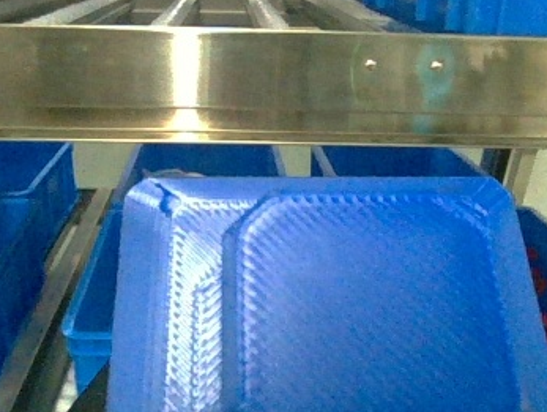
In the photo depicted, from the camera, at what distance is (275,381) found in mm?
60

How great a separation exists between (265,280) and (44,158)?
163.9cm

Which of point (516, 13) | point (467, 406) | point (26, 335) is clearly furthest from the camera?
point (26, 335)

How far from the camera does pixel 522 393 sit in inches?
2.42

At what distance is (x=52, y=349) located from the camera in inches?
41.05

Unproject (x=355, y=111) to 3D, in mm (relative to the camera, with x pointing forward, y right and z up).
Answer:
(566, 71, 83)

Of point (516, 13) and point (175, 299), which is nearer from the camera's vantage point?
point (175, 299)

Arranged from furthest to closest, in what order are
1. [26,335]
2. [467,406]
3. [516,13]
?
[26,335]
[516,13]
[467,406]

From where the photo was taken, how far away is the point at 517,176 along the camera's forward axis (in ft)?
4.860

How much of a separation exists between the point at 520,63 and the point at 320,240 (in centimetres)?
54.3

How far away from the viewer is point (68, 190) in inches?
58.98

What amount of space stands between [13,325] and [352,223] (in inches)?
42.14

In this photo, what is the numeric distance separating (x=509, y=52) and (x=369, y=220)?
0.533 meters

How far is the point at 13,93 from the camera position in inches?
21.20

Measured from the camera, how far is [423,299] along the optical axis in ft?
0.209

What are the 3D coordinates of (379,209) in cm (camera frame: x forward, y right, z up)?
(6.7, 1.1, 0.0)

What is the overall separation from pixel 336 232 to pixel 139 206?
21 millimetres

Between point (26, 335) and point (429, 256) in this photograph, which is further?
point (26, 335)

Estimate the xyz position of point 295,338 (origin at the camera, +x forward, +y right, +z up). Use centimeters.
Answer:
(6.2, 0.2, -1.3)

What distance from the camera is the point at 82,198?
5.250ft

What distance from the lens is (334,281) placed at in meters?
0.064
